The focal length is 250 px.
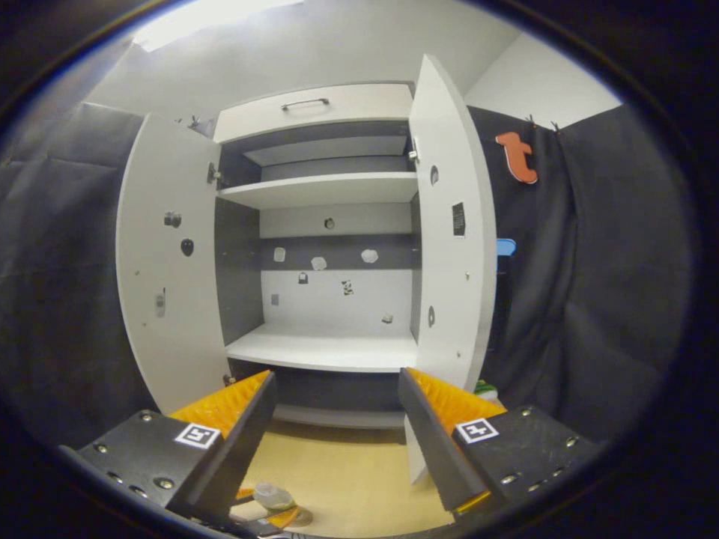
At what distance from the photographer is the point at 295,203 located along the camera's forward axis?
669mm

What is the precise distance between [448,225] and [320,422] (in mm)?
608

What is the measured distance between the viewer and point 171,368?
299 mm

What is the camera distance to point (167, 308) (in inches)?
12.34

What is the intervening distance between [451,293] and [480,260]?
9.9cm

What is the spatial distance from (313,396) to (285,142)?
32.75 inches

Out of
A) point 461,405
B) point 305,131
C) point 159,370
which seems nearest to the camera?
point 461,405

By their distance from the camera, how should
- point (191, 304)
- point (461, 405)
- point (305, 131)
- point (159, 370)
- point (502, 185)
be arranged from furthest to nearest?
point (502, 185)
point (305, 131)
point (191, 304)
point (159, 370)
point (461, 405)

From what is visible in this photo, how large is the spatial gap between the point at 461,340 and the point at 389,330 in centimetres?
52.6

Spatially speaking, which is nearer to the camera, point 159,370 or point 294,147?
point 159,370

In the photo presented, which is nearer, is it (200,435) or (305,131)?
(200,435)

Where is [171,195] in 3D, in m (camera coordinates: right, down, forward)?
(-0.333, -0.157, 0.317)

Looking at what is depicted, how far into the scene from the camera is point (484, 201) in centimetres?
19.2

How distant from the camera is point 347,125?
18.33 inches

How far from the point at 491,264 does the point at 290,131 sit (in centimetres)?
53.8

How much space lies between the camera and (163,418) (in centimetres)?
5.5

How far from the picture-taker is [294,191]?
536mm

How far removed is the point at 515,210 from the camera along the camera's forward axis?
0.790 metres

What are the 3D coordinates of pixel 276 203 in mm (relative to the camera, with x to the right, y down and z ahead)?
(-242, -224, 660)

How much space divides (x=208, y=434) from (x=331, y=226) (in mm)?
731

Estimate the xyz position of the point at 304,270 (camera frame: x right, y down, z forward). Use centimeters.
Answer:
(-18.0, 0.4, 77.1)

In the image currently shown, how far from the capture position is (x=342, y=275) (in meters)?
0.766
